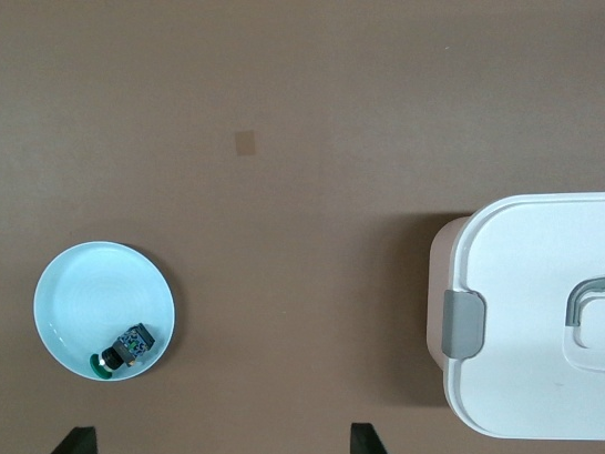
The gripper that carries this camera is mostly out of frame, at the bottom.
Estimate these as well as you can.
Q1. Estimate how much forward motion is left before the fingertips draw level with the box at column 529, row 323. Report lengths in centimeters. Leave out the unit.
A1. 23.6

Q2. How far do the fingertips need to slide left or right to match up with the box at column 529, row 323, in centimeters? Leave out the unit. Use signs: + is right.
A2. 26.8

